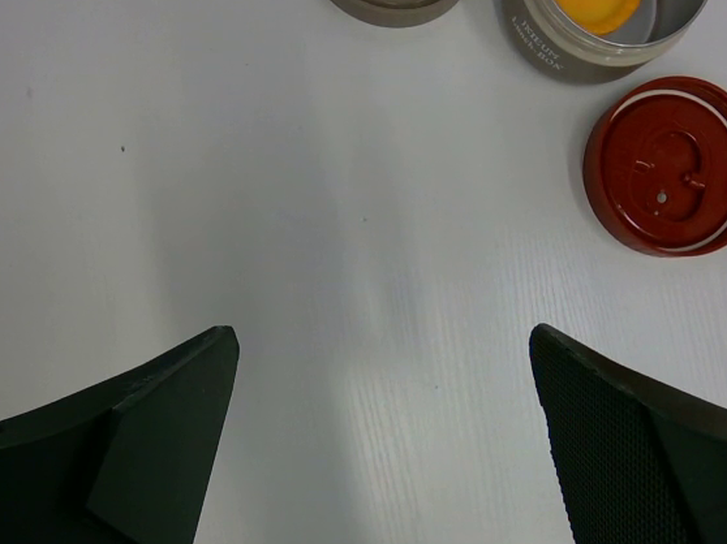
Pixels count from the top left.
(1) Where along the depth axis is the spot at (308, 454), counting from the camera? A rough figure will do. Write numbers in words.
Solution: thirty-one centimetres
(2) Tell me the distance between the camera and the spot at (521, 8). A rough figure will do. Write numbers in words.
Solution: thirty centimetres
(3) please estimate depth for the spot at (507, 145)
A rough figure will do. Write numbers in words.
Solution: thirty-three centimetres
(4) camera to the spot at (257, 479) distance pls
A rough figure will do. Write numbers in words.
Solution: thirty-one centimetres
(5) Work out how far the spot at (21, 38) is from the spot at (257, 479). A rough figure will do. Write numbers in words.
Solution: thirty centimetres
(6) What's the straight distance from the spot at (308, 454) over to the spot at (521, 8)? A rough figure will do. Write numbers in words.
Solution: thirty centimetres
